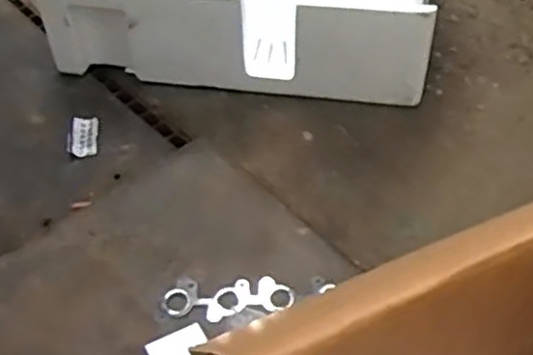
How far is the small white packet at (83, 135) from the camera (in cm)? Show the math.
Endpoints: (82, 117), (82, 159)
True size ≈ 7.6 cm
Size in pixels = 159 - 117 = 42 px
Focal length ≈ 730 px
Depth = focal length * true size / size in pixels = 730 * 7.6 / 42 = 132.1 cm
